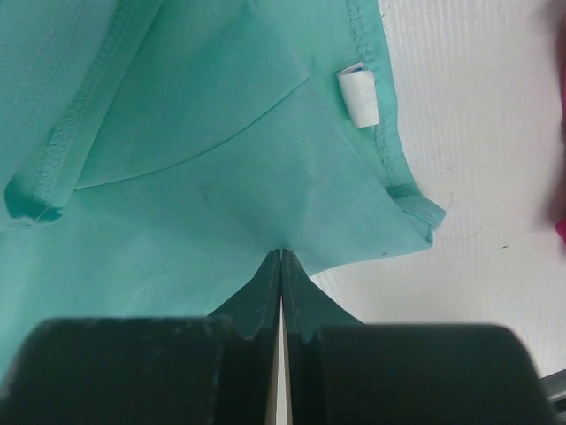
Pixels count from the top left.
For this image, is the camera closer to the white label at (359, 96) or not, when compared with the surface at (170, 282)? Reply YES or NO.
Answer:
YES
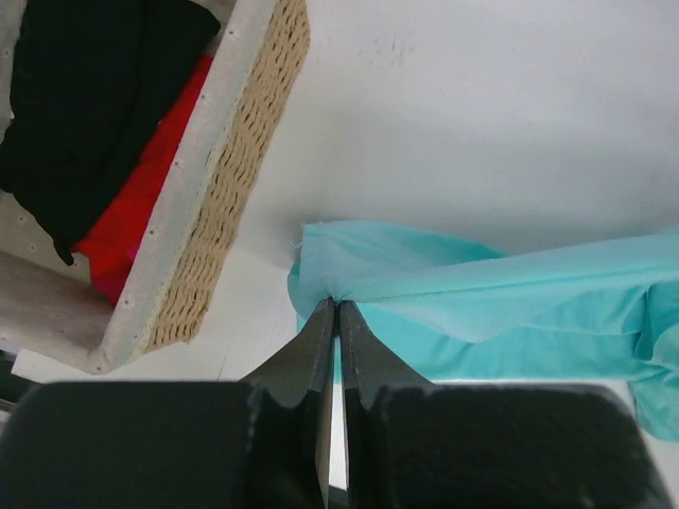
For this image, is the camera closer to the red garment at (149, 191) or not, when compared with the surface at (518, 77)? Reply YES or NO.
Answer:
YES
